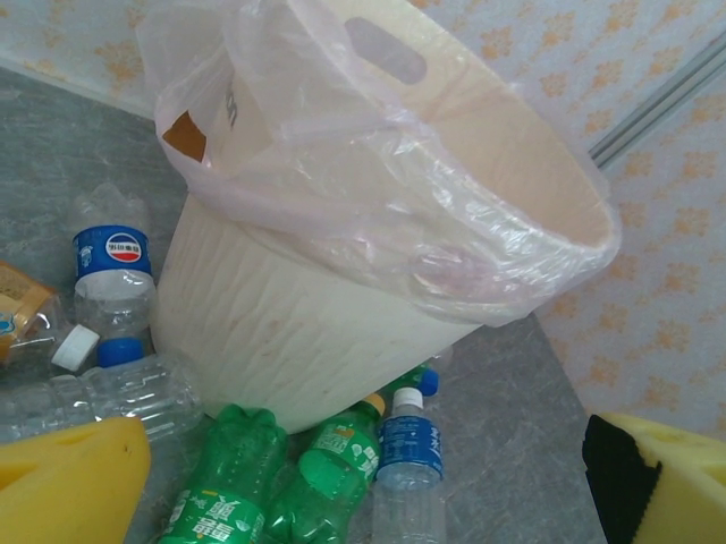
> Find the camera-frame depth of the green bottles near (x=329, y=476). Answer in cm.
34.2
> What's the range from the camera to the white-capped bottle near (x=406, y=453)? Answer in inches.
15.5
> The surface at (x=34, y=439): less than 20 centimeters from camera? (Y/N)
Y
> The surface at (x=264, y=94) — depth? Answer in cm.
18.4
